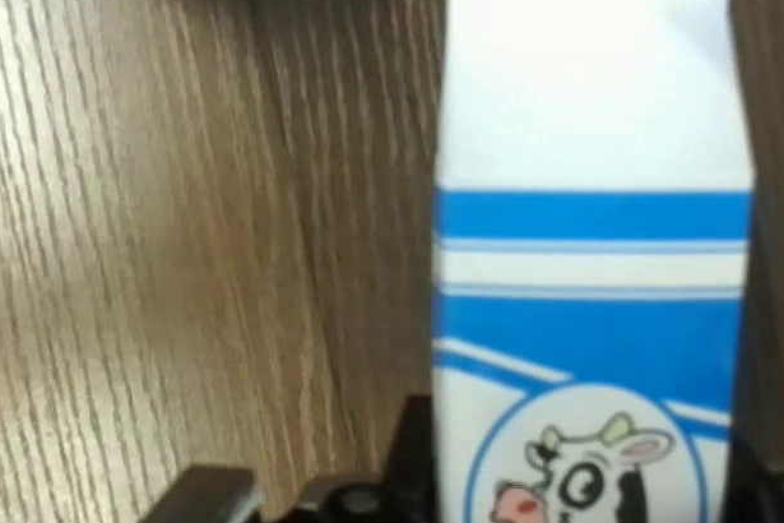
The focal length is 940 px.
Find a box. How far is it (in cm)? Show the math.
Position in the image: (590, 161)
Edge pixels: (435, 301), (740, 309)
Size in the image = √((740 - 435)² + (309 - 301)²) = 305 px
Actual size ≈ 4.1 cm
Distance from the camera = focal length · actual size / size in the image = 940 · 4.1 / 305 = 12.6 cm
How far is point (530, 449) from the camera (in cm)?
13.0
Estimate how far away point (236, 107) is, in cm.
20.7
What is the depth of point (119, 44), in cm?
20.5
